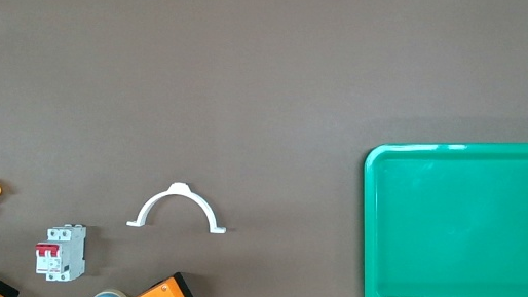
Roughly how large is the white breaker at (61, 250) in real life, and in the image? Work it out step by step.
Physical size ≈ 7.8 cm
Edge pixels: (61, 227), (61, 281)
Apparent size = 281 - 227 = 54 px
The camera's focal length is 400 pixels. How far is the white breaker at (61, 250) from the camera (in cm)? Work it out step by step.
Distance = focal length × physical size / apparent size = 400 × 7.8 / 54 = 57.8 cm
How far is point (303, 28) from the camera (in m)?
0.62
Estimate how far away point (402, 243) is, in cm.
61.9
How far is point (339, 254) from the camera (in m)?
0.62
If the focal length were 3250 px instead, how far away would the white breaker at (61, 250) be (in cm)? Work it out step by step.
Distance = focal length × physical size / apparent size = 3250 × 7.8 / 54 = 469.4 cm
